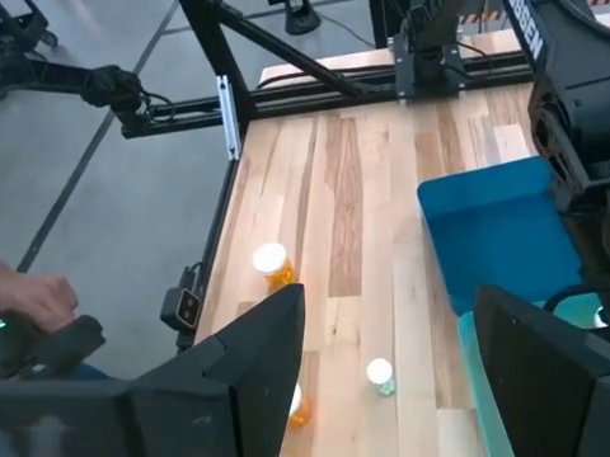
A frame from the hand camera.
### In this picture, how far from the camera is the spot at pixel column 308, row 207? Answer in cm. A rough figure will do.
68cm

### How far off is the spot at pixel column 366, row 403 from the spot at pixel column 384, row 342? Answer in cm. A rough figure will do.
8cm

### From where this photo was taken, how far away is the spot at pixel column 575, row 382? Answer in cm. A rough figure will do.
6cm

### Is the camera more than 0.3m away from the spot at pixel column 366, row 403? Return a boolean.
true

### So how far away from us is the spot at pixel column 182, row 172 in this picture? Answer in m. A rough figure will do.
2.25m

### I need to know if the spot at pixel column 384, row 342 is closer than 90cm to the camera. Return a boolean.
true

